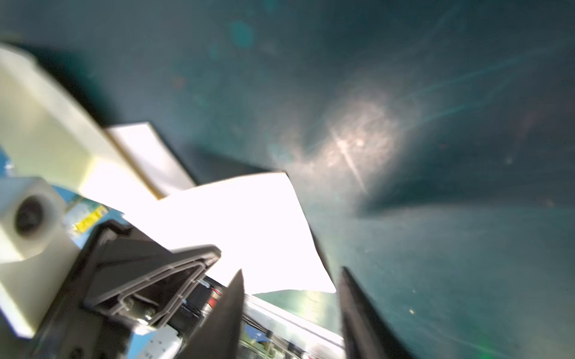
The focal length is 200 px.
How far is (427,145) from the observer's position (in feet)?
0.20

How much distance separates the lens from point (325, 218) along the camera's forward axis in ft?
0.36

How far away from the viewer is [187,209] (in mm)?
130

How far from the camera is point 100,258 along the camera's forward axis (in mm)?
132

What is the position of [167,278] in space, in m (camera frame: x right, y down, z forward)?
(-0.091, 0.078, 0.153)

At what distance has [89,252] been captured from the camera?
13.6cm

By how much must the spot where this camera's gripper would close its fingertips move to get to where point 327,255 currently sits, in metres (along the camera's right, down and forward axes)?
(0.026, 0.005, 0.043)

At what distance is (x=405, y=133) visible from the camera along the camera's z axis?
6.1cm

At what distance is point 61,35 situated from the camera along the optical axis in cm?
10.4

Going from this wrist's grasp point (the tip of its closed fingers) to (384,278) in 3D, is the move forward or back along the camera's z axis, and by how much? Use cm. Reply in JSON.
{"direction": "forward", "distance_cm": 3.1}

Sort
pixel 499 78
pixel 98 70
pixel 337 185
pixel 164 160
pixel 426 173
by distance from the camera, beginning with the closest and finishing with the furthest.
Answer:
pixel 499 78, pixel 426 173, pixel 337 185, pixel 98 70, pixel 164 160

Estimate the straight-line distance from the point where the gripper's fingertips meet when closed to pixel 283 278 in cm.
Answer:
11.8

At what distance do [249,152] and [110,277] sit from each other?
0.12 m

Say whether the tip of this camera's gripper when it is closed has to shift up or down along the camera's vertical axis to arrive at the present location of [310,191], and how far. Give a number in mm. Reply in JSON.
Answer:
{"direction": "up", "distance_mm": 40}

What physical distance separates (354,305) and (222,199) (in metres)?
0.09

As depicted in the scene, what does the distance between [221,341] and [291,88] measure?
80 mm

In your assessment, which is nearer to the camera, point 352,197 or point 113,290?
point 352,197

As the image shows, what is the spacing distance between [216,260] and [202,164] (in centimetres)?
7.4

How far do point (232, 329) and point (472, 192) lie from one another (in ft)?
0.31

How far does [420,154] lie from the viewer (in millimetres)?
63

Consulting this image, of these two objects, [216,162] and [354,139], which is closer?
[354,139]

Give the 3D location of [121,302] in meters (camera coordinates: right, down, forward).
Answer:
(-0.108, 0.081, 0.131)

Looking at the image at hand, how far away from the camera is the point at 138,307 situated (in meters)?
0.14

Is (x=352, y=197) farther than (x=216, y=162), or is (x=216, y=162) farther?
(x=216, y=162)

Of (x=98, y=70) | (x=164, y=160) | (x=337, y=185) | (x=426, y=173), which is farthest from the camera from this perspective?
(x=164, y=160)

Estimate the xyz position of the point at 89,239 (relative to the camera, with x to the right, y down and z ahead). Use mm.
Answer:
(-139, 47, 141)

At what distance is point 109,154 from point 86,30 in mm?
108
